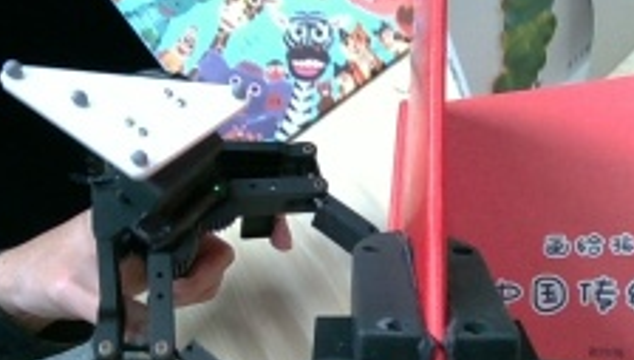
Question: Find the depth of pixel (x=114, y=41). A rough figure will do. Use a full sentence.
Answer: Pixel (x=114, y=41) appears at a camera distance of 117 centimeters.

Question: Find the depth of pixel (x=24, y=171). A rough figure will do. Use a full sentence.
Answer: Pixel (x=24, y=171) appears at a camera distance of 122 centimeters.

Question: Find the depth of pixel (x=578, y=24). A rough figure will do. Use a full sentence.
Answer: Pixel (x=578, y=24) appears at a camera distance of 35 centimeters.

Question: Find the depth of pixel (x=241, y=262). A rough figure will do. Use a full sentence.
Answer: Pixel (x=241, y=262) appears at a camera distance of 42 centimeters.

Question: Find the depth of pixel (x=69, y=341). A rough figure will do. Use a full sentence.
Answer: Pixel (x=69, y=341) appears at a camera distance of 38 centimeters.

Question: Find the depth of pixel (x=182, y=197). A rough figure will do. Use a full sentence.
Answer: Pixel (x=182, y=197) appears at a camera distance of 29 centimeters.

